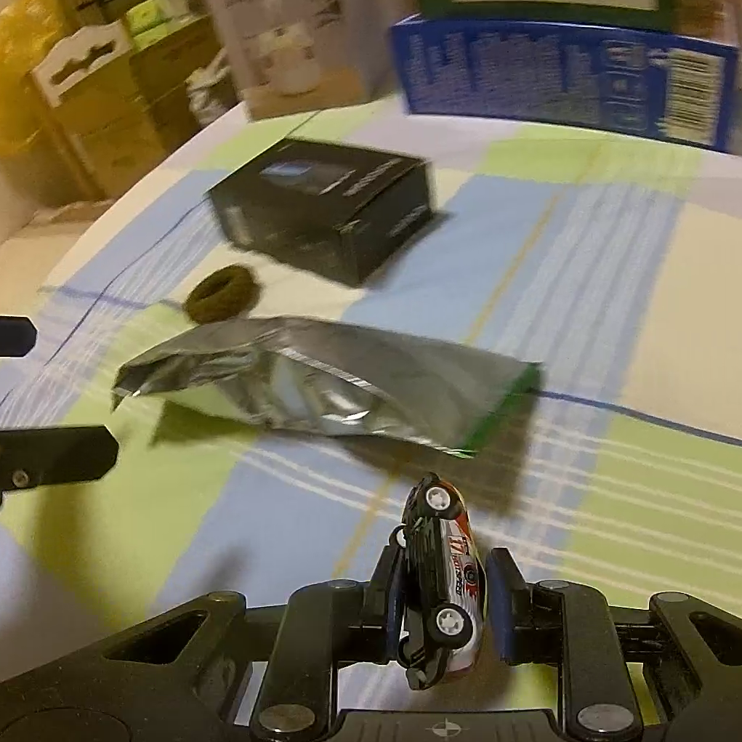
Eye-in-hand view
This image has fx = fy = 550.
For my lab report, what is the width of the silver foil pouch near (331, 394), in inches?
Probably around 1.8 in.
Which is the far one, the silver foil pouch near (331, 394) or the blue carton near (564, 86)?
The blue carton is deeper.
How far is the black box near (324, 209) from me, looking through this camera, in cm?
26.8 cm or so.
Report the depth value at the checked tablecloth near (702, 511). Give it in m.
It's 0.192 m away.
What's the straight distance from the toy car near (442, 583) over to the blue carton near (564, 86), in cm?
My estimate is 38.4 cm.
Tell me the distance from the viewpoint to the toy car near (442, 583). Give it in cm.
It's roughly 12.9 cm from the lens.
